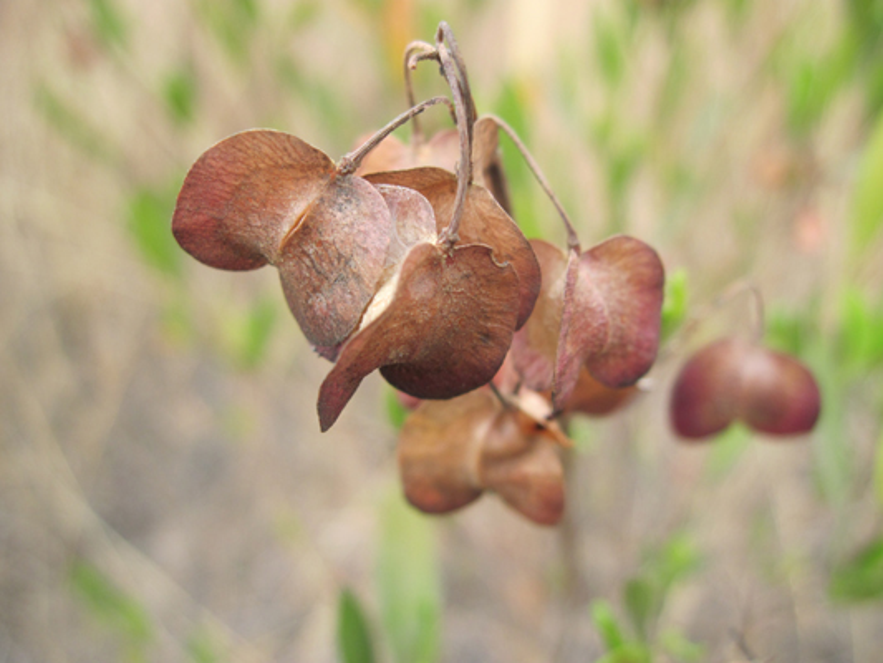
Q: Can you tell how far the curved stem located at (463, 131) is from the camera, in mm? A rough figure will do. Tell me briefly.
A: Somewhere near 70 mm.
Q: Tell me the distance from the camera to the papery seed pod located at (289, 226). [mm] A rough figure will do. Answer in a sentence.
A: It's roughly 74 mm from the lens.
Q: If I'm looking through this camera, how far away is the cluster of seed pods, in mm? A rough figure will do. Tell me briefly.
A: Roughly 70 mm.
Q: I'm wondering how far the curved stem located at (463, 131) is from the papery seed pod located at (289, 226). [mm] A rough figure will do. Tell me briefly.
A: roughly 16 mm
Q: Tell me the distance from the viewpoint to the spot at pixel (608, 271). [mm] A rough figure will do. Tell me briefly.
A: Roughly 84 mm from the viewpoint.
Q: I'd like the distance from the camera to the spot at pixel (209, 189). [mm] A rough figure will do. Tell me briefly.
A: 74 mm from the camera.
